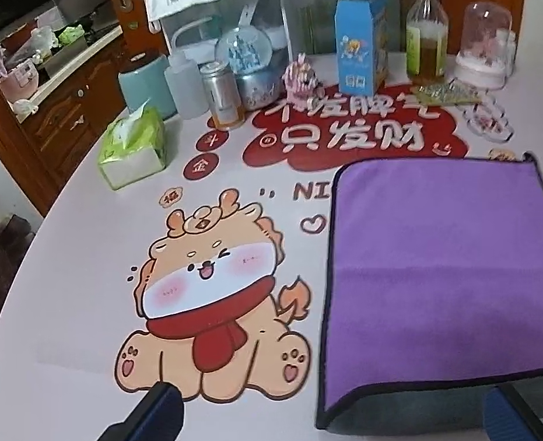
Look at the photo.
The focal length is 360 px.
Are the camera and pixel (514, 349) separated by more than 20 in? No.
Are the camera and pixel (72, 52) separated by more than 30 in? Yes.
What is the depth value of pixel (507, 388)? 3.3 in.
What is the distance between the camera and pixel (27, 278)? 18.7 in.
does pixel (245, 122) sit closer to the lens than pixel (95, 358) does No.
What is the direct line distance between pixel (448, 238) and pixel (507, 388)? 11.5 in.
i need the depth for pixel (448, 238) 13.8 in.
